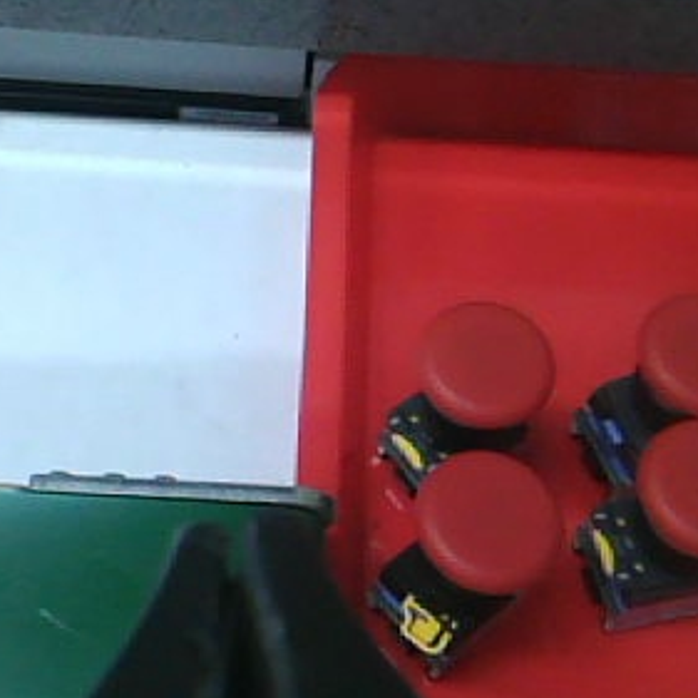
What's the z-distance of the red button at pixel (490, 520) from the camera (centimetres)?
About 31.0 cm.
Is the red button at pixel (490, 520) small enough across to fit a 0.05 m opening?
Yes.
